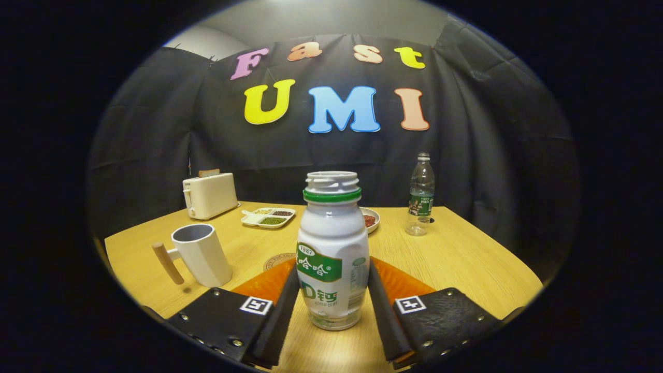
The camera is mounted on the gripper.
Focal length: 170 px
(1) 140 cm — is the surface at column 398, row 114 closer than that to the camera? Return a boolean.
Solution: true
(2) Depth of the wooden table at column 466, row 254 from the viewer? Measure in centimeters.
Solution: 25.3 cm
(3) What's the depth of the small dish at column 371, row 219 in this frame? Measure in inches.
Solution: 17.7 in
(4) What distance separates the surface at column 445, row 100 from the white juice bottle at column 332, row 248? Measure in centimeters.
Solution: 94.7 cm
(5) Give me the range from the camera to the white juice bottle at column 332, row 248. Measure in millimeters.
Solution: 94 mm
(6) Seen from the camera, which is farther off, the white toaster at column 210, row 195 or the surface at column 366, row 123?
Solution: the surface at column 366, row 123
